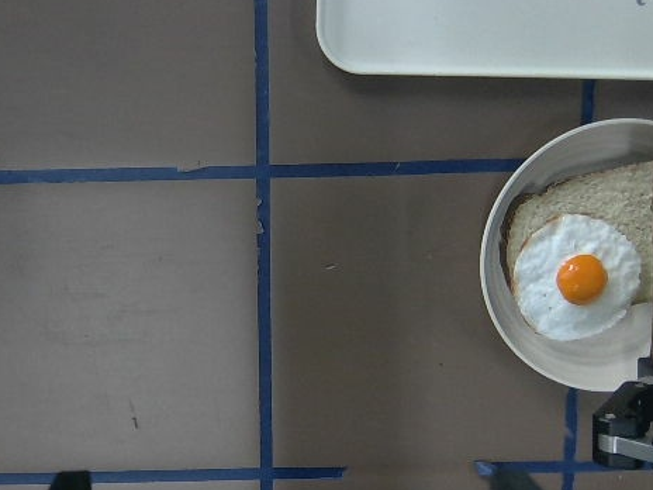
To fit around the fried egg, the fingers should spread 8.9 cm.
